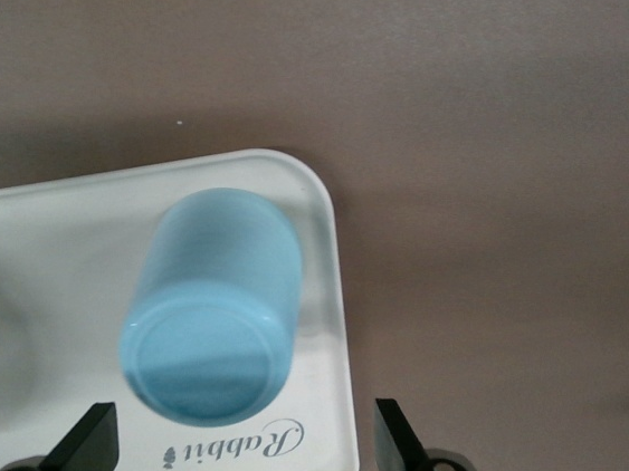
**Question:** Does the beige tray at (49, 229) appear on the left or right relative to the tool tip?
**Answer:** My answer: left.

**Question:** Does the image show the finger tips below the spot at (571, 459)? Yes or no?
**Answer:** No.

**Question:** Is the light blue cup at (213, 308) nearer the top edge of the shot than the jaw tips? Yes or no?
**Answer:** Yes.

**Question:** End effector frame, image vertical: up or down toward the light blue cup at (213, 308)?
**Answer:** Up, as the camera sees it.

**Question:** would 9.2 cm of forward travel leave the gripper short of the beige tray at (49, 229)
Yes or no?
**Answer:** No

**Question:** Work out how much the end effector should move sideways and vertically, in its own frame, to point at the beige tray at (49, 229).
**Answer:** Move the gripper 9.8 cm left and 6.6 cm up.

